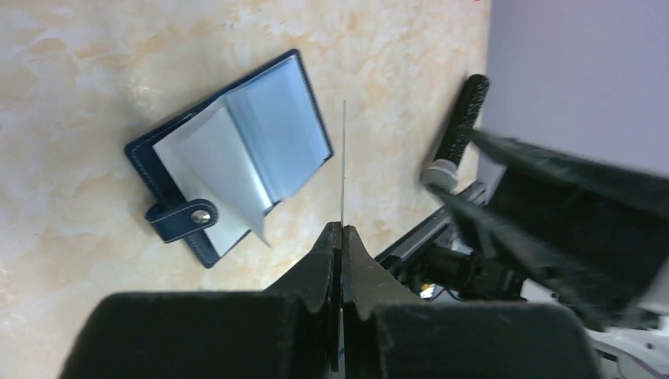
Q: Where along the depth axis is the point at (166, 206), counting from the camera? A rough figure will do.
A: approx. 210 mm
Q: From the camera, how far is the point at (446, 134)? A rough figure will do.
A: approx. 522 mm
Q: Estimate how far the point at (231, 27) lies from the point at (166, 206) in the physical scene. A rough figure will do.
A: approx. 129 mm
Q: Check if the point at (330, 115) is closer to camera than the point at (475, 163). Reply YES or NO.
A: YES
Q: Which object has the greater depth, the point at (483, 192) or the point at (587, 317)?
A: the point at (483, 192)
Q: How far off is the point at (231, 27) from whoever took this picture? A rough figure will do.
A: approx. 233 mm
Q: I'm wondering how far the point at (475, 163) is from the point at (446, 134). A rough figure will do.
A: approx. 216 mm
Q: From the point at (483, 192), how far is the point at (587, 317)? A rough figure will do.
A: approx. 631 mm
